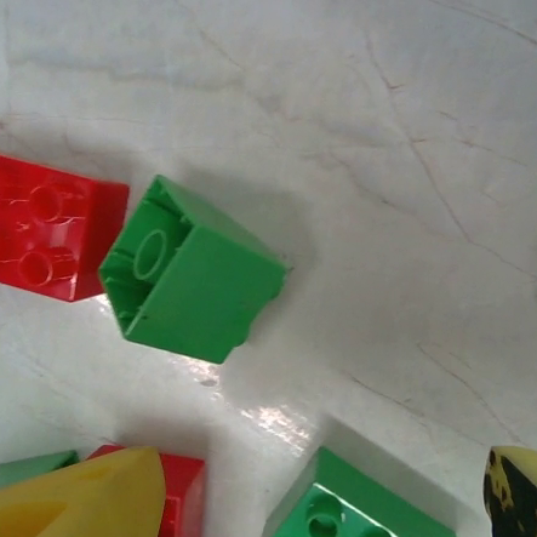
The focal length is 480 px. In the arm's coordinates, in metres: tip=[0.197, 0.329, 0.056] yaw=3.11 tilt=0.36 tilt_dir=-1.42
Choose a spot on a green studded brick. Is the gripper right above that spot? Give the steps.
Green studded brick: at (358, 533)
Going straight down, the gripper lands at: (332, 399)
Offset right in the image ≈ 0.007 m
Offset up in the image ≈ -0.030 m
Image right, in the arm's axes = (cos(yaw), sin(yaw)) = (cos(3.11), sin(3.11)) = (-1.000, 0.032)
Image up, in the arm's axes = (-sin(yaw), cos(yaw)) = (-0.032, -1.000)
Move = offset right × image right + offset up × image up = 0.007 × (-1.000, 0.032) + (-0.030) × (-0.032, -1.000) = (-0.006, 0.030) m
Goal = tip + move = (0.197, 0.329) + (-0.006, 0.030) = (0.191, 0.359) m
Distance to move = √((-0.006)² + 0.030²) = 0.031 m
Lined up (within 0.02 m)? 0.031 ≥ 0.02, so no
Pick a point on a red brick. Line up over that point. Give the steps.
Red brick: at (30, 220)
Going straight down, the gripper lands at: (332, 399)
Offset right in the image ≈ -0.073 m
Offset up in the image ≈ 0.052 m
Image right, in the arm's axes = (cos(yaw), sin(yaw)) = (cos(3.11), sin(3.11)) = (-1.000, 0.032)
Image up, in the arm's axes = (-sin(yaw), cos(yaw)) = (-0.032, -1.000)
Move = offset right × image right + offset up × image up = -0.073 × (-1.000, 0.032) + 0.052 × (-0.032, -1.000) = (0.071, -0.054) m
Goal = tip + move = (0.197, 0.329) + (0.071, -0.054) = (0.268, 0.275) m
Distance to move = √(0.071² + (-0.054)²) = 0.089 m
Lined up already (within 0.02 m)? 0.089 ≥ 0.02, so no
